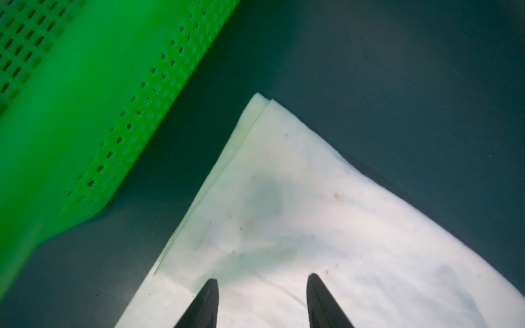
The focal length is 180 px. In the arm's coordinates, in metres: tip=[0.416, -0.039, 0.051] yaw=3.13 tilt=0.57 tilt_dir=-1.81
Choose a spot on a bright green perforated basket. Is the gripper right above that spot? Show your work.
Bright green perforated basket: at (99, 62)
Going straight down, the gripper lands at: (249, 251)
Error right in the picture ~ -0.062 m
Error up in the picture ~ 0.085 m
Picture right, in the arm's axes = (cos(yaw), sin(yaw)) = (cos(3.13), sin(3.13)) = (-1.000, 0.012)
Picture up, in the arm's axes = (-sin(yaw), cos(yaw)) = (-0.012, -1.000)
Move = error right * picture right + error up * picture up = -0.062 * (-1.000, 0.012) + 0.085 * (-0.012, -1.000) = (0.061, -0.086) m
Goal = tip + move = (0.416, -0.039) + (0.061, -0.086) = (0.477, -0.125) m
Length of the move = sqrt(0.061**2 + (-0.086)**2) = 0.105 m
Lined up (within 0.02 m)? 0.105 >= 0.02, so no
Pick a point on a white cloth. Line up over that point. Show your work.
White cloth: at (287, 215)
Going straight down, the gripper lands at: (249, 251)
Error right in the picture ~ 0.028 m
Error up in the picture ~ 0.023 m
Picture right, in the arm's axes = (cos(yaw), sin(yaw)) = (cos(3.13), sin(3.13)) = (-1.000, 0.012)
Picture up, in the arm's axes = (-sin(yaw), cos(yaw)) = (-0.012, -1.000)
Move = error right * picture right + error up * picture up = 0.028 * (-1.000, 0.012) + 0.023 * (-0.012, -1.000) = (-0.028, -0.023) m
Goal = tip + move = (0.416, -0.039) + (-0.028, -0.023) = (0.388, -0.062) m
Length of the move = sqrt((-0.028)**2 + (-0.023)**2) = 0.036 m
Lined up already (within 0.02 m)? 0.036 >= 0.02, so no
